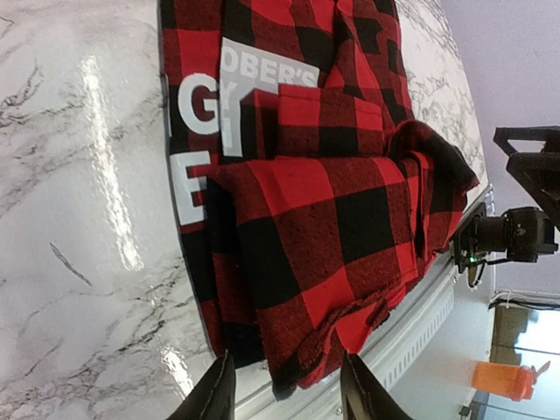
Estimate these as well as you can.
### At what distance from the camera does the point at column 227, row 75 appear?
Maybe 151 millimetres.

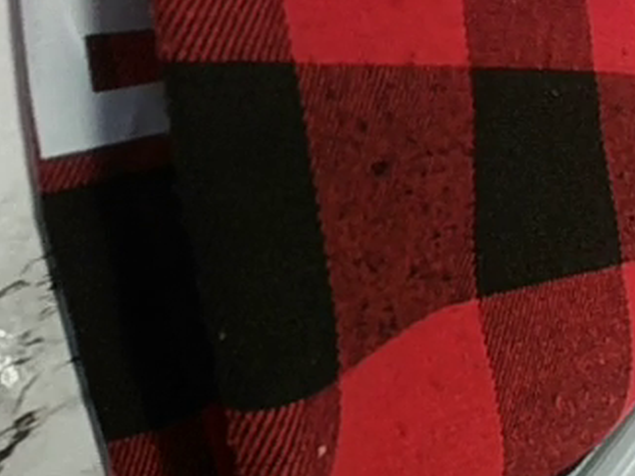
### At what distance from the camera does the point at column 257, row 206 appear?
Maybe 82 millimetres.

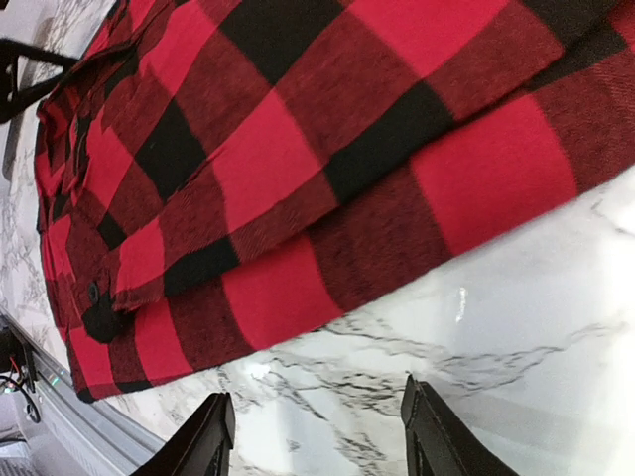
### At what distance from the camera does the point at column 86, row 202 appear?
Maybe 174 millimetres.

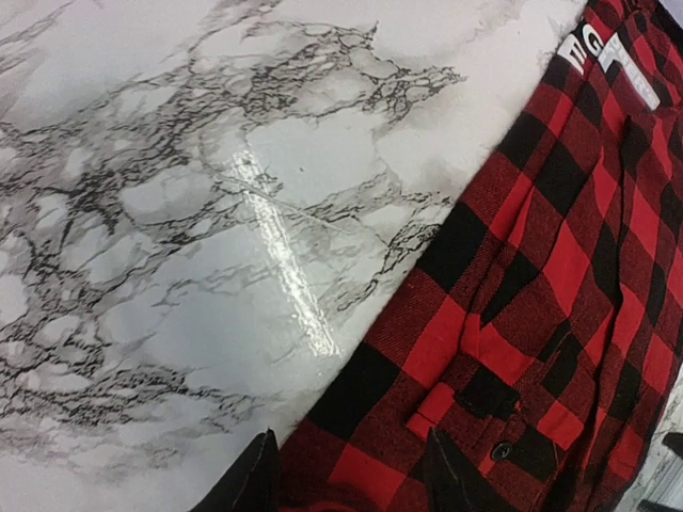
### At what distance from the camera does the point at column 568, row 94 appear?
Maybe 188 millimetres.

